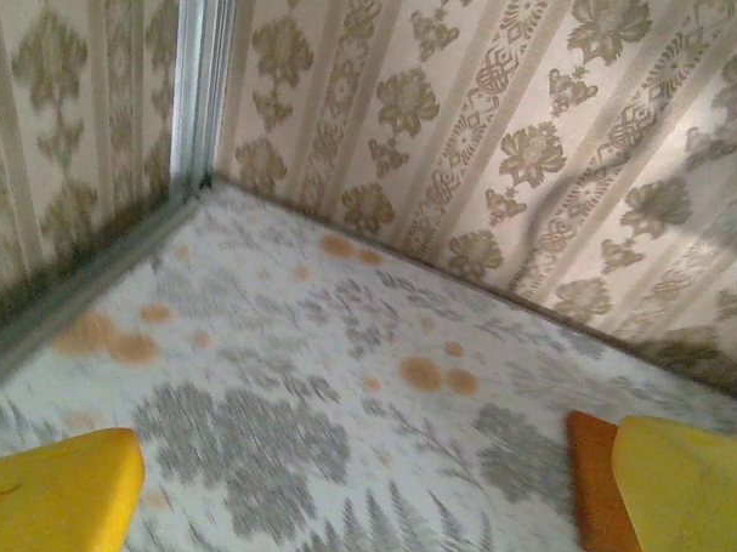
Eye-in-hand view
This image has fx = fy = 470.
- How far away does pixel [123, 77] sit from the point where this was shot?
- It's about 41.9 centimetres away.
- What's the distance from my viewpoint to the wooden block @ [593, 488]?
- Its depth is about 37.7 centimetres.
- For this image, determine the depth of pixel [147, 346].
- Close to 36.9 centimetres.
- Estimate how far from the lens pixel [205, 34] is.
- Maybe 47.4 centimetres.
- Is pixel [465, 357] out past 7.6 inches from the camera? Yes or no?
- Yes.
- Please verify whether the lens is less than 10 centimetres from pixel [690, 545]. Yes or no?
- Yes.
